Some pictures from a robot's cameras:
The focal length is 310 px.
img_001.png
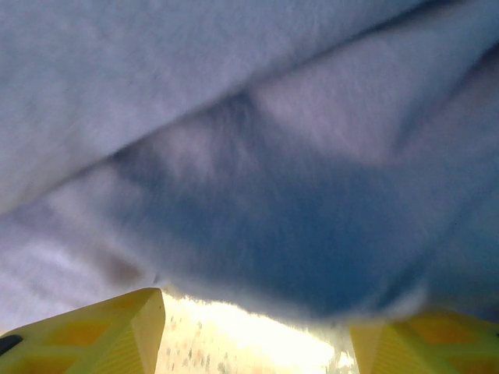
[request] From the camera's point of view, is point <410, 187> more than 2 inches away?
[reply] Yes
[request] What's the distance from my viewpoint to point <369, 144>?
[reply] 3.3 inches
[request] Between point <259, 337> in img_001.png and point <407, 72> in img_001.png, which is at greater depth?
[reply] Point <259, 337> in img_001.png
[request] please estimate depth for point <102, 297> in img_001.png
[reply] 4.6 inches
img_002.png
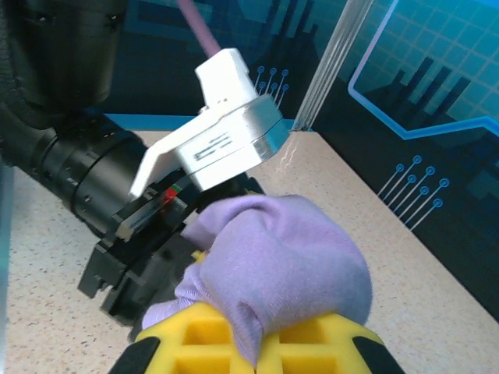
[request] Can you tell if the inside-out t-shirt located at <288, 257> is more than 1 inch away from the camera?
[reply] Yes
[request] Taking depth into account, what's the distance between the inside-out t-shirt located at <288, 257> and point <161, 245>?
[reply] 4.3 inches
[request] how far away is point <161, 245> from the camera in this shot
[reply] 6.6 inches
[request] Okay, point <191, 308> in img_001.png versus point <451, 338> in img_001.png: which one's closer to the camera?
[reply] Point <451, 338> in img_001.png
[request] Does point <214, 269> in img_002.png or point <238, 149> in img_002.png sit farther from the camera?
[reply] Point <238, 149> in img_002.png
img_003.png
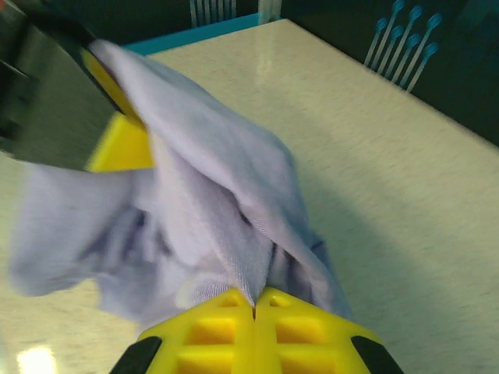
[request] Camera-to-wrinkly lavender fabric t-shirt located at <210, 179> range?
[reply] 4.1 inches
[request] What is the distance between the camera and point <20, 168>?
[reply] 16.6 inches
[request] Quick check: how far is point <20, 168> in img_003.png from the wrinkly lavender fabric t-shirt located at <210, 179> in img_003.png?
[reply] 17.5 inches
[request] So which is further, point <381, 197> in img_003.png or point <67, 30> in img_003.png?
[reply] Point <381, 197> in img_003.png
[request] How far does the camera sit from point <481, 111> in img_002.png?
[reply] 21.2 inches
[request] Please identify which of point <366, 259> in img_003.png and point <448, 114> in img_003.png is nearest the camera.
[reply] Point <366, 259> in img_003.png
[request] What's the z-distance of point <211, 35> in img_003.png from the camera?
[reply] 28.5 inches
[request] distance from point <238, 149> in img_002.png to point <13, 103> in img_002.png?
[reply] 4.6 inches
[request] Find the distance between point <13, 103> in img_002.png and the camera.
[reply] 5.9 inches
